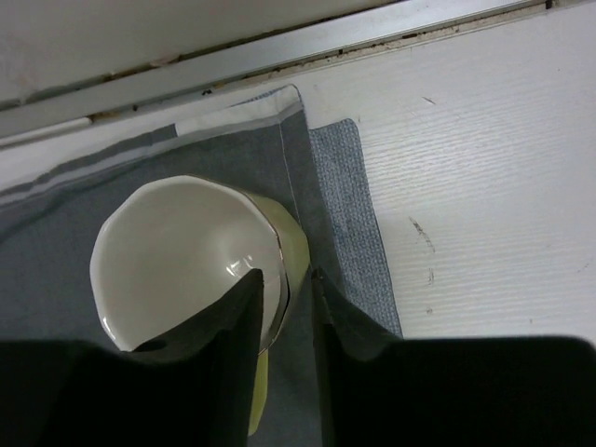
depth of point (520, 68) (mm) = 225
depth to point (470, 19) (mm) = 231
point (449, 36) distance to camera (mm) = 231
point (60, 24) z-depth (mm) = 247
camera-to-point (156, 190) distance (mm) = 148
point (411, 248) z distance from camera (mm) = 238
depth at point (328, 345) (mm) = 77
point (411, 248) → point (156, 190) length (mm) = 161
